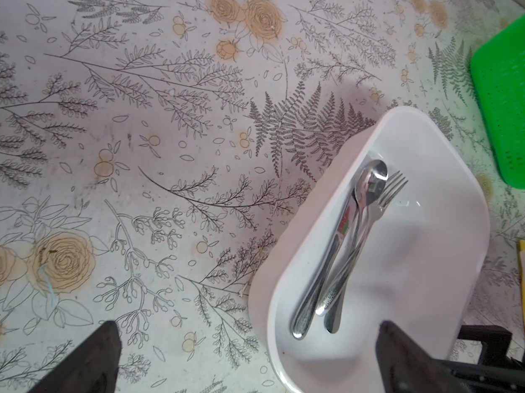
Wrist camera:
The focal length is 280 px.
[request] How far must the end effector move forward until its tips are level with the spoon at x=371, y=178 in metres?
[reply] 0.175 m
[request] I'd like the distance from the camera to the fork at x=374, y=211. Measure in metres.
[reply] 0.282 m
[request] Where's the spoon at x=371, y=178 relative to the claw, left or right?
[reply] Right
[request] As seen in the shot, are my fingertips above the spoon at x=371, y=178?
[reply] No
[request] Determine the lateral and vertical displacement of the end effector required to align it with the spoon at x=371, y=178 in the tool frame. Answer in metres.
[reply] Right: 0.119 m, down: 0.034 m
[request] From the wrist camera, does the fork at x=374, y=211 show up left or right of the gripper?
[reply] Right
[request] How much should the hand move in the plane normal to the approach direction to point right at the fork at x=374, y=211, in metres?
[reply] Right: 0.128 m, down: 0.069 m
